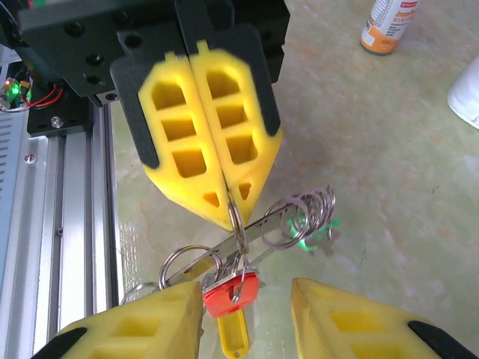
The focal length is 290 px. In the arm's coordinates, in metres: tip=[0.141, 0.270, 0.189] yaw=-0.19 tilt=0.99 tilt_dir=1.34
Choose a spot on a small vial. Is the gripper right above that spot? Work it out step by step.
Small vial: pixel (390, 18)
Where the gripper would land: (238, 333)
Error right in the image ≈ 0.201 m
Error up in the image ≈ 0.354 m
Image right, in the arm's axes = (cos(yaw), sin(yaw)) = (cos(-0.19), sin(-0.19)) = (0.982, -0.189)
Image up, in the arm's axes = (-sin(yaw), cos(yaw)) = (0.189, 0.982)
Move = error right × image right + error up × image up = 0.201 × (0.982, -0.189) + 0.354 × (0.189, 0.982) = (0.264, 0.310) m
New position = tip + move = (0.141, 0.270) + (0.264, 0.310) = (0.405, 0.580) m
Distance to move = √(0.264² + 0.310²) = 0.407 m
Lined up (within 0.02 m)? 0.407 ≥ 0.02, so no
